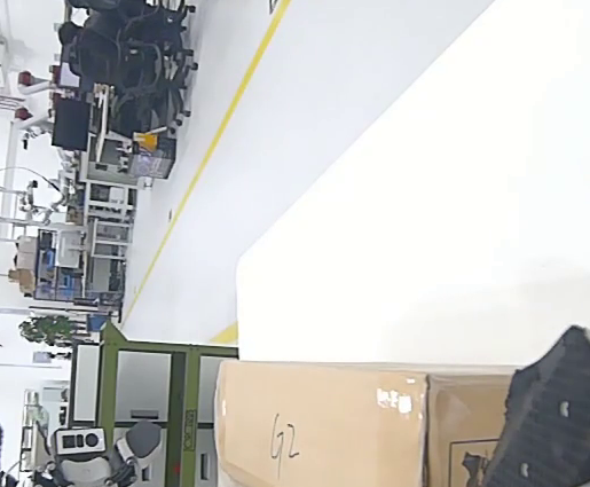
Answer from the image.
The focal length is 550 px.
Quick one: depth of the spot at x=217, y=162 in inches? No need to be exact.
157 inches.
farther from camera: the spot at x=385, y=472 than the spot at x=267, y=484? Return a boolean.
False
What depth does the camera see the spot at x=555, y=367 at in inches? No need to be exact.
4 inches.
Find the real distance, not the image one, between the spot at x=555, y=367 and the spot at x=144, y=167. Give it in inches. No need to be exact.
214 inches.
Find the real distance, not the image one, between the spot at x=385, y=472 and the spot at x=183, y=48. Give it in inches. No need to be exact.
208 inches.
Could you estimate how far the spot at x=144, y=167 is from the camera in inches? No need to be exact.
207 inches.
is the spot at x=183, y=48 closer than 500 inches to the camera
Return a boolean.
True
